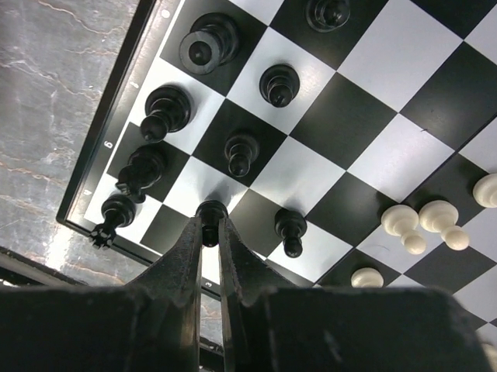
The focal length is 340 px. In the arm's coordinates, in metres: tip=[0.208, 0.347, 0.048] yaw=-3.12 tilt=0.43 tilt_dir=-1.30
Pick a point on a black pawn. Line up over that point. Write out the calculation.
Black pawn: at (290, 226)
Going straight down, the gripper lands at: (214, 208)
Gap right in the picture ~ 0.037 m
Gap up in the picture ~ -0.007 m
Picture right, in the arm's axes = (cos(yaw), sin(yaw)) = (cos(-3.12), sin(-3.12)) = (-1.000, -0.022)
Picture up, in the arm's axes = (-sin(yaw), cos(yaw)) = (0.022, -1.000)
Move = gap right * picture right + gap up * picture up = 0.037 * (-1.000, -0.022) + (-0.007) * (0.022, -1.000) = (-0.037, 0.006) m
Goal = tip + move = (0.208, 0.347) + (-0.037, 0.006) = (0.171, 0.353) m
Distance to move = sqrt((-0.037)**2 + 0.006**2) = 0.037 m
Lined up already (within 0.02 m)? 0.037 >= 0.02, so no
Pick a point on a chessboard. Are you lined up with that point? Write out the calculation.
Chessboard: at (411, 116)
Going straight down, the gripper lands at: (214, 208)
Gap right in the picture ~ 0.081 m
Gap up in the picture ~ 0.046 m
Picture right, in the arm's axes = (cos(yaw), sin(yaw)) = (cos(-3.12), sin(-3.12)) = (-1.000, -0.022)
Picture up, in the arm's axes = (-sin(yaw), cos(yaw)) = (0.022, -1.000)
Move = gap right * picture right + gap up * picture up = 0.081 * (-1.000, -0.022) + 0.046 * (0.022, -1.000) = (-0.080, -0.048) m
Goal = tip + move = (0.208, 0.347) + (-0.080, -0.048) = (0.128, 0.299) m
Distance to move = sqrt((-0.080)**2 + (-0.048)**2) = 0.093 m
Lined up (within 0.02 m)? 0.093 >= 0.02, so no
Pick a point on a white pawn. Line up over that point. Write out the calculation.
White pawn: at (496, 187)
Going straight down, the gripper lands at: (214, 208)
Gap right in the picture ~ 0.120 m
Gap up in the picture ~ 0.018 m
Picture right, in the arm's axes = (cos(yaw), sin(yaw)) = (cos(-3.12), sin(-3.12)) = (-1.000, -0.022)
Picture up, in the arm's axes = (-sin(yaw), cos(yaw)) = (0.022, -1.000)
Move = gap right * picture right + gap up * picture up = 0.120 * (-1.000, -0.022) + 0.018 * (0.022, -1.000) = (-0.120, -0.021) m
Goal = tip + move = (0.208, 0.347) + (-0.120, -0.021) = (0.088, 0.326) m
Distance to move = sqrt((-0.120)**2 + (-0.021)**2) = 0.122 m
Lined up already (within 0.02 m)? 0.122 >= 0.02, so no
